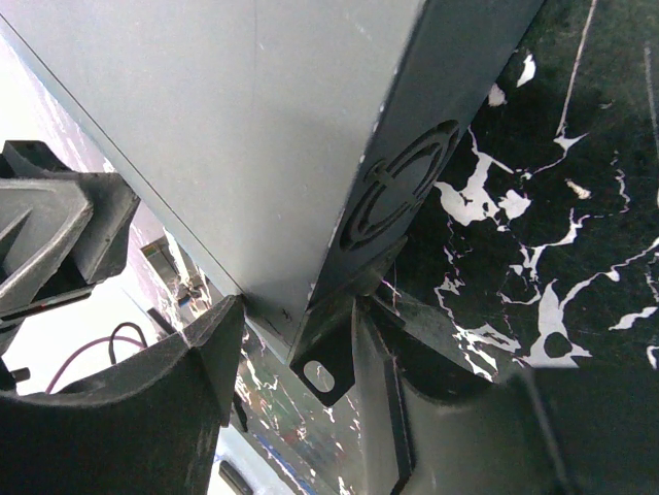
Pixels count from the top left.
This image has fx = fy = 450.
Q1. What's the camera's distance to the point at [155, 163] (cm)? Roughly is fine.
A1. The estimated depth of the point at [155, 163] from the camera is 15 cm.

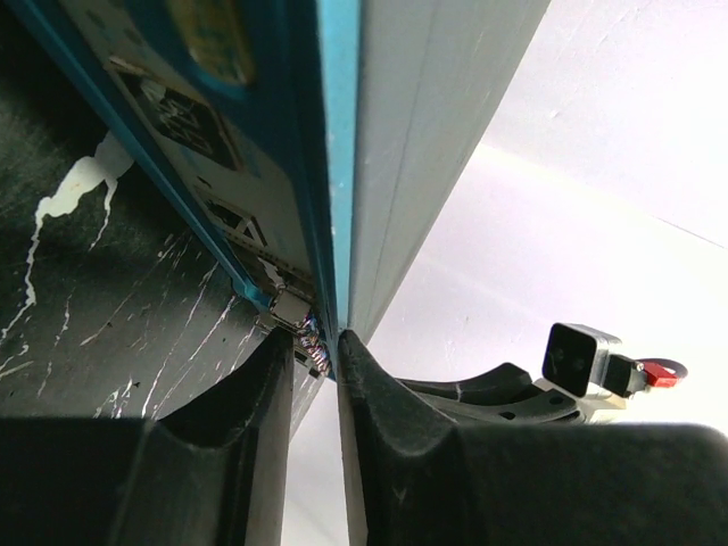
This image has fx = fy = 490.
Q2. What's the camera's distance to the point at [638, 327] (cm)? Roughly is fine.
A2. The estimated depth of the point at [638, 327] from the camera is 78 cm.

